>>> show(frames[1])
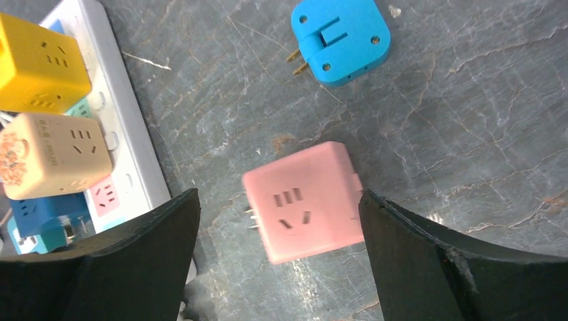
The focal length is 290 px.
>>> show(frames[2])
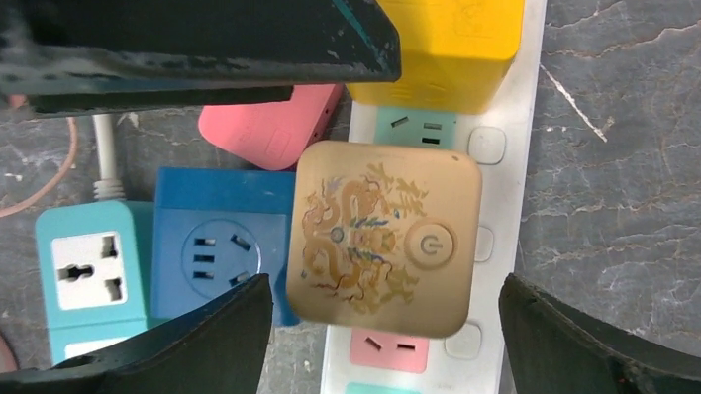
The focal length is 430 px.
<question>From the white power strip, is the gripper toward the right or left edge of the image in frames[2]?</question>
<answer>Left.</answer>
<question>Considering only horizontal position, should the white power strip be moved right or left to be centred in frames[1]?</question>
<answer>Right.</answer>
